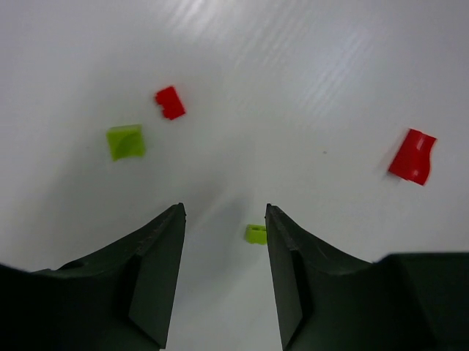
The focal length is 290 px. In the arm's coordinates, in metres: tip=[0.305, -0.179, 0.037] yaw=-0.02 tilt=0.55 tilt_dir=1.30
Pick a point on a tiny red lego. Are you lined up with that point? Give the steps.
Tiny red lego: at (166, 98)
Spot straight below the gripper: (218, 187)
Offset right in the picture ~ -0.026 m
Offset up in the picture ~ 0.055 m
Picture right, in the arm's axes = (cos(yaw), sin(yaw)) = (cos(-0.02), sin(-0.02)) = (1.000, -0.020)
Picture up, in the arm's axes = (-sin(yaw), cos(yaw)) = (0.020, 1.000)
Move = offset right * picture right + offset up * picture up = -0.026 * (1.000, -0.020) + 0.055 * (0.020, 1.000) = (-0.025, 0.056) m
New position = tip + move = (0.305, -0.179) + (-0.025, 0.056) = (0.280, -0.123) m
Distance to move = sqrt((-0.025)**2 + 0.056**2) = 0.061 m
Lined up (within 0.02 m)? 0.061 >= 0.02, so no
